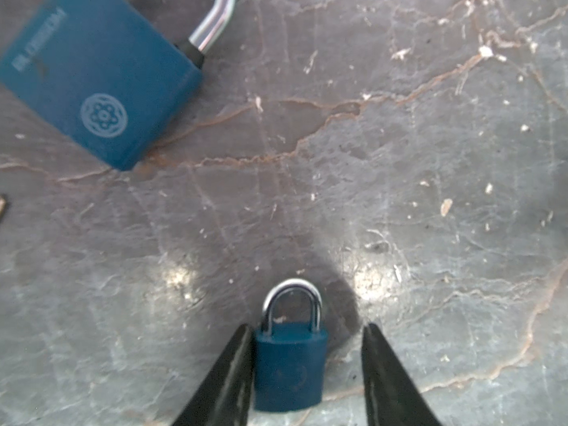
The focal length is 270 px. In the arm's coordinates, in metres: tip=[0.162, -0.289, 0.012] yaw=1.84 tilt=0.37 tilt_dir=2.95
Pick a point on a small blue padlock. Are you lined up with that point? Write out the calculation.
Small blue padlock: at (289, 365)
Spot straight below the gripper: (303, 342)
Gap right in the picture ~ -0.005 m
Gap up in the picture ~ -0.003 m
Picture right, in the arm's axes = (cos(yaw), sin(yaw)) = (cos(1.84), sin(1.84)) = (-0.266, 0.964)
Picture up, in the arm's axes = (-sin(yaw), cos(yaw)) = (-0.964, -0.266)
Move = gap right * picture right + gap up * picture up = -0.005 * (-0.266, 0.964) + (-0.003) * (-0.964, -0.266) = (0.004, -0.004) m
Target = tip + move = (0.162, -0.289) + (0.004, -0.004) = (0.166, -0.293) m
Length of the move = sqrt(0.004**2 + (-0.004)**2) = 0.006 m
Lined up (within 0.02 m)? 0.006 < 0.02, so yes
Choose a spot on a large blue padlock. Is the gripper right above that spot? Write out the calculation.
Large blue padlock: at (98, 75)
Spot straight below the gripper: (303, 342)
Gap right in the picture ~ -0.053 m
Gap up in the picture ~ 0.080 m
Picture right, in the arm's axes = (cos(yaw), sin(yaw)) = (cos(1.84), sin(1.84)) = (-0.266, 0.964)
Picture up, in the arm's axes = (-sin(yaw), cos(yaw)) = (-0.964, -0.266)
Move = gap right * picture right + gap up * picture up = -0.053 * (-0.266, 0.964) + 0.080 * (-0.964, -0.266) = (-0.063, -0.072) m
Target = tip + move = (0.162, -0.289) + (-0.063, -0.072) = (0.099, -0.361) m
Length of the move = sqrt((-0.063)**2 + (-0.072)**2) = 0.096 m
Lined up (within 0.02 m)? 0.096 >= 0.02, so no
